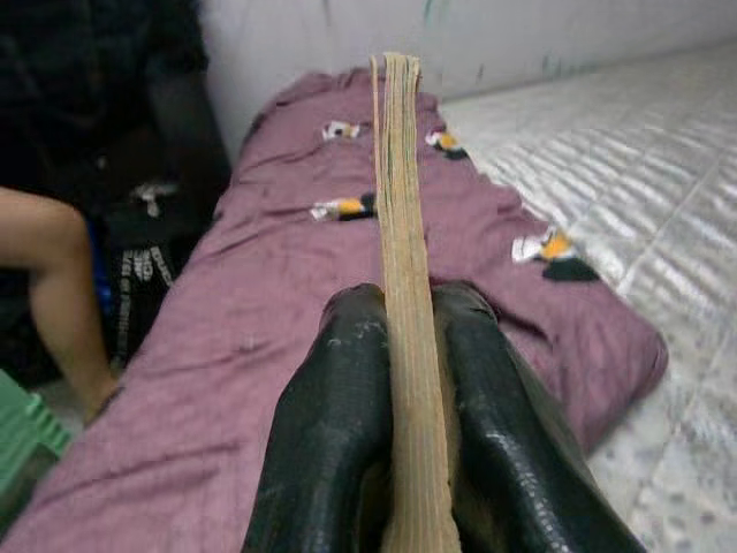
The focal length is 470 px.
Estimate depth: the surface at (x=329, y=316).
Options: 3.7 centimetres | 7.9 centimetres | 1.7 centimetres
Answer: 7.9 centimetres
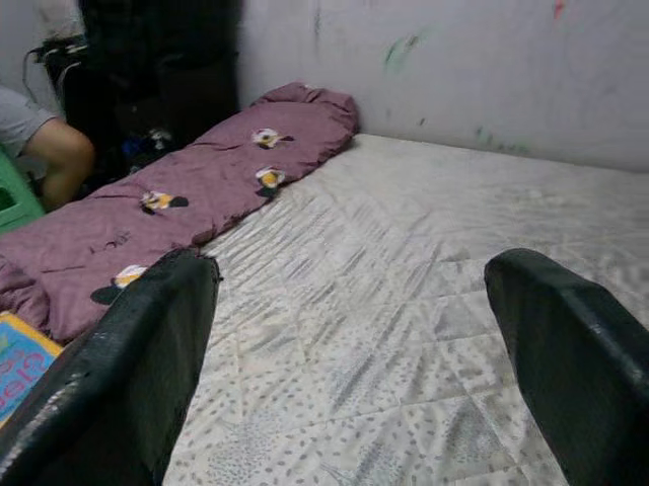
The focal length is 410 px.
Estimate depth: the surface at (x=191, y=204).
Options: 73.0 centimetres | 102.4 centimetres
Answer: 102.4 centimetres
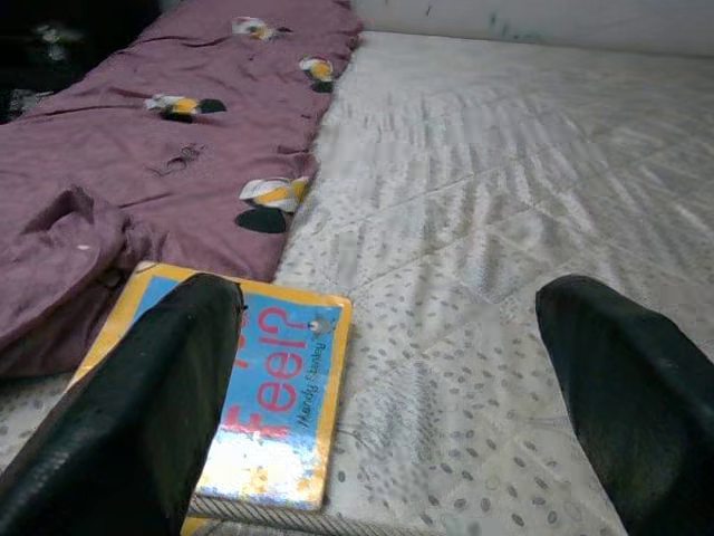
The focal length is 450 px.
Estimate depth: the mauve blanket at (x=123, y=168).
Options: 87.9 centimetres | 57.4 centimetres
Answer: 57.4 centimetres
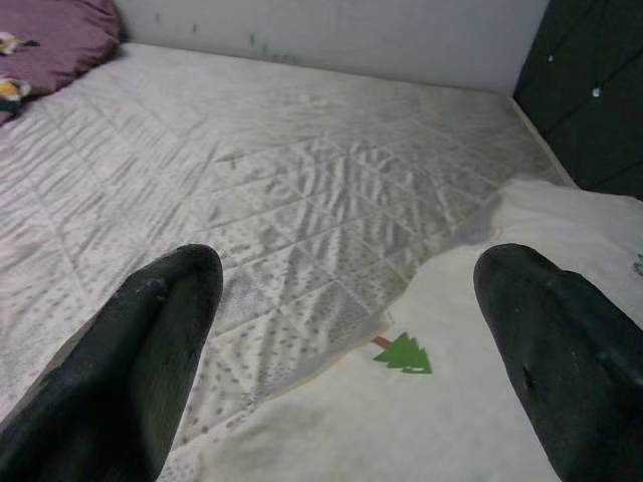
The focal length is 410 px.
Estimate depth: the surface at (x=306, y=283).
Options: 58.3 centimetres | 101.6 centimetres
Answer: 58.3 centimetres
